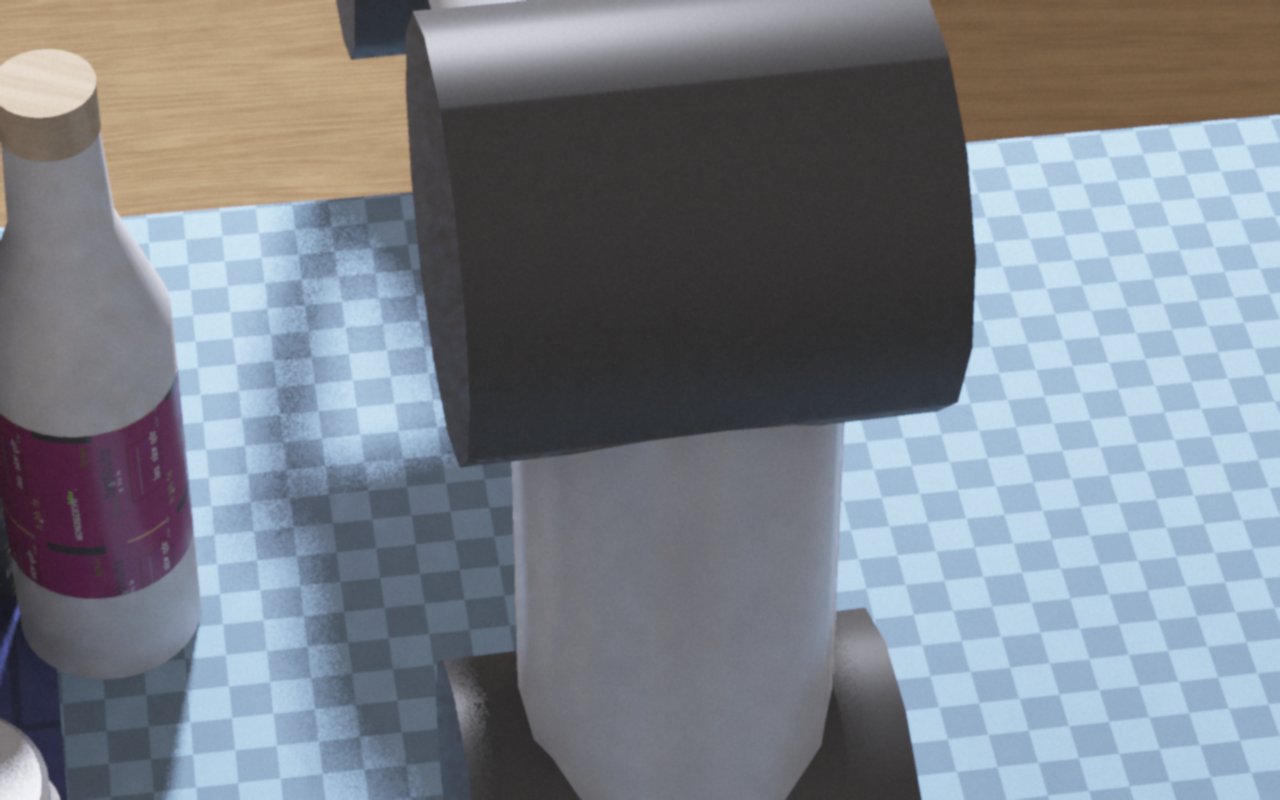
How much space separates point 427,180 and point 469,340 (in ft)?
0.21

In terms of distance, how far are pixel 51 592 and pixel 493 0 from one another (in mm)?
333

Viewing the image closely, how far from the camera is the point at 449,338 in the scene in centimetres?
82.9

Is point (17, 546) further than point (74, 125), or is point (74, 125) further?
point (17, 546)

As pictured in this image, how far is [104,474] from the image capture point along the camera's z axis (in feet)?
3.62

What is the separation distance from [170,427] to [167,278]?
200 millimetres

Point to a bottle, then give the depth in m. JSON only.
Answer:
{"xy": [86, 395], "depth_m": 1.079}

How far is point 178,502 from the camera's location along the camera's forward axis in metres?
1.14

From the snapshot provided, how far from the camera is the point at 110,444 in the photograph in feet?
3.60

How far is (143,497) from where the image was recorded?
1121mm

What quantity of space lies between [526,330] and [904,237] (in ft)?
0.28

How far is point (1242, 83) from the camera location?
6.158ft

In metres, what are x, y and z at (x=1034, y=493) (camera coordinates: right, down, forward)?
(0.137, 0.032, 1.241)

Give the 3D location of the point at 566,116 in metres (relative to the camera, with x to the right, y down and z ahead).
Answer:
(-0.016, -0.063, 0.791)

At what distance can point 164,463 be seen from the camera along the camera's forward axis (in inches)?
44.11

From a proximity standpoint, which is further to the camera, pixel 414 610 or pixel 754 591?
pixel 414 610

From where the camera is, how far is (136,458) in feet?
3.63

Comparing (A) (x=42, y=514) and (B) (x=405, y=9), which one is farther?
(A) (x=42, y=514)
